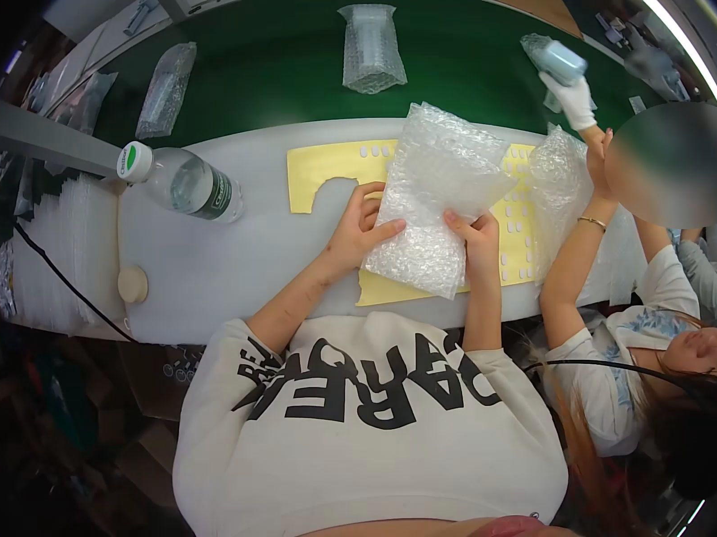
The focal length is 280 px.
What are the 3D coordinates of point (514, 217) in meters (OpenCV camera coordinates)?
(0.248, -0.084, 0.386)

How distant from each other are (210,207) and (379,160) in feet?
0.787

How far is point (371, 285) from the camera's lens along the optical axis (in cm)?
37.8

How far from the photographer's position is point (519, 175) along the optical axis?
0.383m

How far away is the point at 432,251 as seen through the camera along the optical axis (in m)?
0.311

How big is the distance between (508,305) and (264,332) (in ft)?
1.217

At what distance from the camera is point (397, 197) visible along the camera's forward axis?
32.0 cm

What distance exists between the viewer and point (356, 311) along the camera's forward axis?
381 mm

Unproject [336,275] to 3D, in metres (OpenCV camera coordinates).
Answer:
(-0.026, 0.008, 0.326)

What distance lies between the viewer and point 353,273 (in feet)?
1.251

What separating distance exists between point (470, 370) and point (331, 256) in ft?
0.682

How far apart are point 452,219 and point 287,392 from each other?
0.885 feet

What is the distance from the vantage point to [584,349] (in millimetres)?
286

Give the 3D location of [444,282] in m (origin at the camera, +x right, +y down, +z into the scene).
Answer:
(0.098, 0.015, 0.302)

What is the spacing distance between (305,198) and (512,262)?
33.1 cm

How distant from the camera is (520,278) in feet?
1.286

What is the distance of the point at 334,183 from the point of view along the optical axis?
37.9 centimetres

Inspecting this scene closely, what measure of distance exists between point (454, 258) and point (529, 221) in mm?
193
